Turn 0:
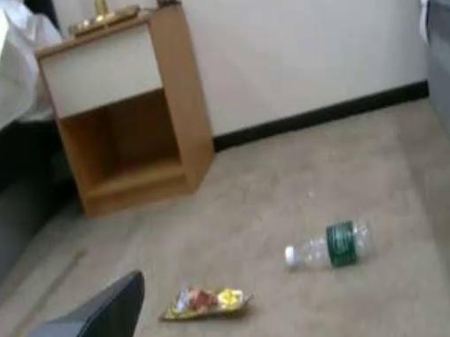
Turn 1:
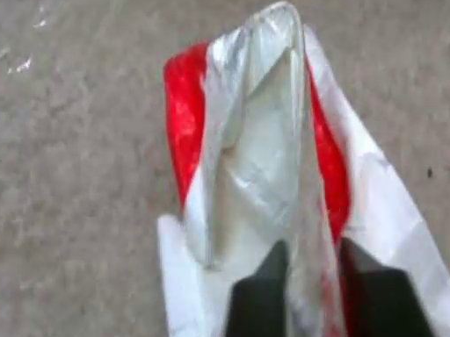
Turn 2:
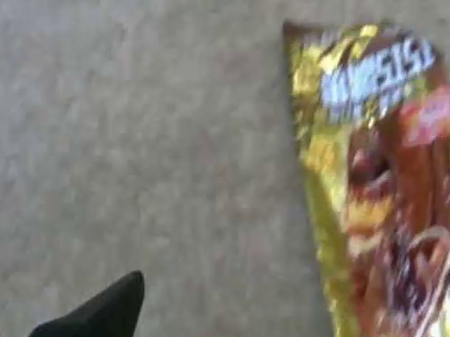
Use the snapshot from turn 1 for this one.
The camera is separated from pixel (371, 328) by 0.1 m.
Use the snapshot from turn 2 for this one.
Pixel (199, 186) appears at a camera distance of 0.2 m.
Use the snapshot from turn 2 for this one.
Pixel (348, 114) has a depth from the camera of 0.2 m.
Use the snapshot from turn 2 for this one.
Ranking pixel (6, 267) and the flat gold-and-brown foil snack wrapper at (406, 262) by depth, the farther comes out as pixel (6, 267).
